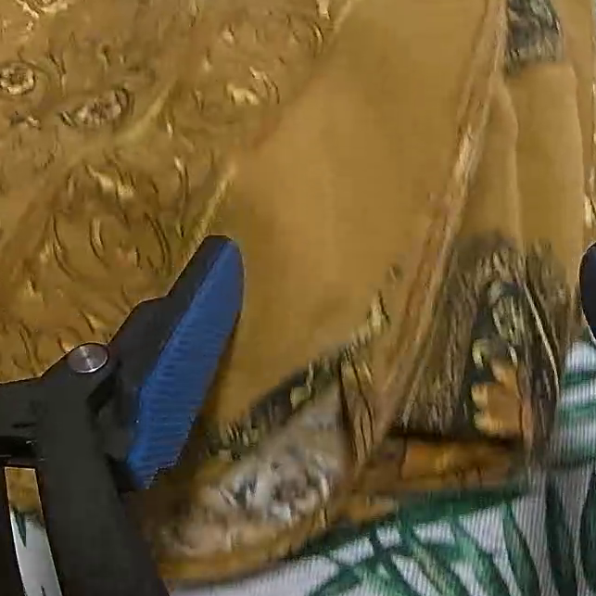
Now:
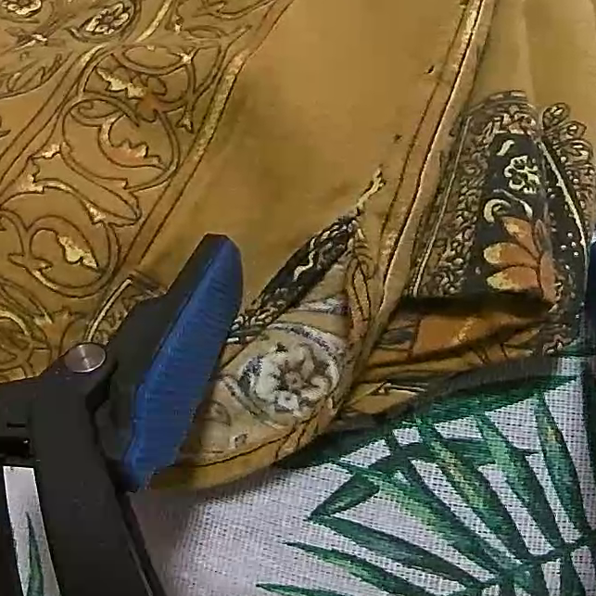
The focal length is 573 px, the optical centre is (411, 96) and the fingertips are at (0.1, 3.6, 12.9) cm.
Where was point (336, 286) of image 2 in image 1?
[331, 408]
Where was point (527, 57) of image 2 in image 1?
[517, 193]
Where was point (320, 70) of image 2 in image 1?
[315, 190]
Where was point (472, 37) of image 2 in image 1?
[466, 169]
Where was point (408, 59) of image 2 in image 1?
[403, 189]
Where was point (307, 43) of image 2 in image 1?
[302, 159]
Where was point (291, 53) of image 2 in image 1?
[286, 168]
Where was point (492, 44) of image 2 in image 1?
[484, 174]
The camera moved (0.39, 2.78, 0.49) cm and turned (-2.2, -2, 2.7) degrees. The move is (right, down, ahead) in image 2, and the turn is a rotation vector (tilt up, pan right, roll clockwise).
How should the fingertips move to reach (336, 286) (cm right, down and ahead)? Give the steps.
Match in image 1: (331, 408)
Lens distortion: too large to triangulate
Estimated depth ≈ 10.6 cm
Right of the camera ≈ -1.5 cm
Down from the camera ≈ 3.7 cm
Offset = (right, down, depth) − fingertips = (-1.5, 3.7, 10.6) − (0.1, 3.6, 12.9) = (-1.6, 0.1, -2.3) cm
Between the fingers? yes
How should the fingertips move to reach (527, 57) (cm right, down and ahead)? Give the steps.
Match in image 1: (517, 193)
Lens distortion: small
Without the rotation = (517, 193) rotated by (2.2, 2, -2.7) degrees = (541, 166)
Disparity in y = 166 − 57 = 109 px
Pixels from centre = 166 − 96 = 70 px
Depth = (focal length × move down − pixels from centre × move ahead) / disparity = (573 × 2.78 − 70 × 0.49) / 109 = (1592.94 − 34.3) / 109 = 1558.64 / 109 = 14.3 cm
Right of the camera = (x − centre x) × depth / focal length = (527 − 411) × 14.3 / 573 = 2.9 cm
Down from the camera = (y − centre y) × depth / focal length = (57 − 96) × 14.3 / 573 = -1.0 cm
Offset = (right, down, depth) − fingertips = (2.9, -1.0, 14.3) − (0.1, 3.6, 12.9) = (2.8, -4.6, 1.4) cm
Between the fingers? no
